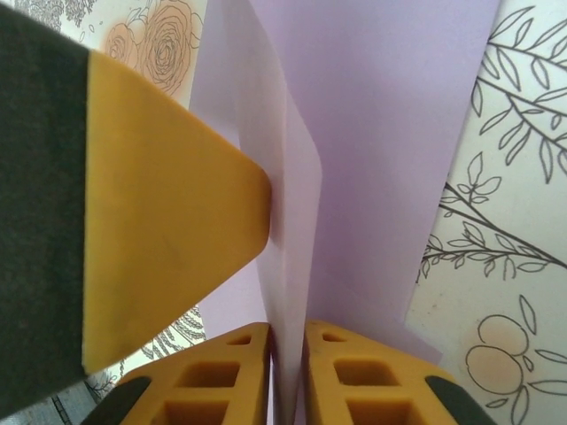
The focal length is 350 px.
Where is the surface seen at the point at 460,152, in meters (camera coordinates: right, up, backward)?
(0.038, 0.013, -0.075)

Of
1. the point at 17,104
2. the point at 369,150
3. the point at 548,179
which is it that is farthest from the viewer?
the point at 369,150

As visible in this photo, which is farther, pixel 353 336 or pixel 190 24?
pixel 190 24

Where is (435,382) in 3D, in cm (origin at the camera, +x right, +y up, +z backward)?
(2.7, -3.1, -6.2)

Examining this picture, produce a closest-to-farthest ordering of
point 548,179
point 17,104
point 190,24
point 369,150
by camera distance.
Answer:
point 17,104 < point 548,179 < point 369,150 < point 190,24

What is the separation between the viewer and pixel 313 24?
9.8cm

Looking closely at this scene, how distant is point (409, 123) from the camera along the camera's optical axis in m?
0.081

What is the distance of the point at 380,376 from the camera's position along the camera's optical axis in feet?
0.233

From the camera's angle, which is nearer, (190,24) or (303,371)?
(303,371)

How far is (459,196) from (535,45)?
3.2cm

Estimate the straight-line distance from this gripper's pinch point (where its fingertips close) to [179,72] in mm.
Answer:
108

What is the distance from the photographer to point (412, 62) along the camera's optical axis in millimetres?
81

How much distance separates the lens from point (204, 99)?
0.128 metres

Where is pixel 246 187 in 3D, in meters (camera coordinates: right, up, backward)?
(-0.007, 0.004, -0.062)

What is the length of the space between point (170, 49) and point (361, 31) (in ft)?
0.284

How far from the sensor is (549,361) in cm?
6.5

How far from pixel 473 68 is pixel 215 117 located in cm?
8.2

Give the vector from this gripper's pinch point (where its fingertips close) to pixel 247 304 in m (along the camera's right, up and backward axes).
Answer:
(-0.013, 0.004, -0.021)

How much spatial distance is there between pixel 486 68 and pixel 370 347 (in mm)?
63

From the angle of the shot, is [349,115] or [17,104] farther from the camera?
[349,115]

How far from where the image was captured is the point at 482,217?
0.072m

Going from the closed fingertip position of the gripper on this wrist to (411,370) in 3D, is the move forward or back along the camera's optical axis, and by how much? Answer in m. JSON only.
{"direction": "back", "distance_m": 0.028}

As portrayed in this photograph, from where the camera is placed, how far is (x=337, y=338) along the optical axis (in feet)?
0.265

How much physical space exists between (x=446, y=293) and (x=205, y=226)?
0.056 meters

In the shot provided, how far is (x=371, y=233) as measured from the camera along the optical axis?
0.087 m

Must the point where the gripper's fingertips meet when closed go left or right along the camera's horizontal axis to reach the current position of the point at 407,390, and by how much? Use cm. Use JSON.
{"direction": "right", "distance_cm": 2.1}

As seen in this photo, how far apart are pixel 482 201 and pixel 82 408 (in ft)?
0.650
